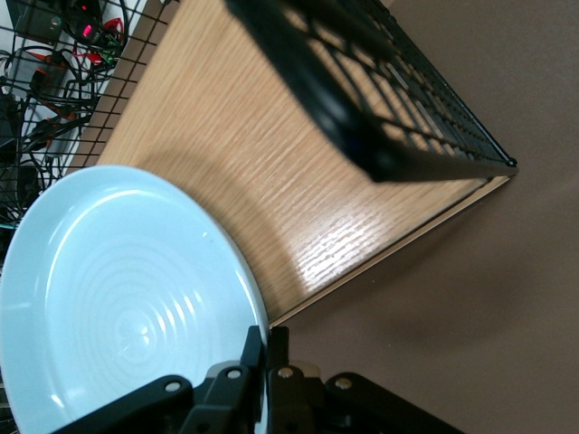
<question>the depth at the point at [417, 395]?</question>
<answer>28.2 centimetres</answer>
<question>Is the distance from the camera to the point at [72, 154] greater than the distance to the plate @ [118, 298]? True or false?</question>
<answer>true</answer>
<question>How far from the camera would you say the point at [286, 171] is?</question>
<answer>14.4 centimetres</answer>
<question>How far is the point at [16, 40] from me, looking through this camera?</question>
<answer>60.3 centimetres</answer>
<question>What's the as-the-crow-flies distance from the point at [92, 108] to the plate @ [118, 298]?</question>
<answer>46.8 centimetres</answer>
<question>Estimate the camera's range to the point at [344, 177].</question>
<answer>13.0 centimetres</answer>
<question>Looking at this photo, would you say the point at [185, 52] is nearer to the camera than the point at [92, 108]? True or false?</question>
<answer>true</answer>
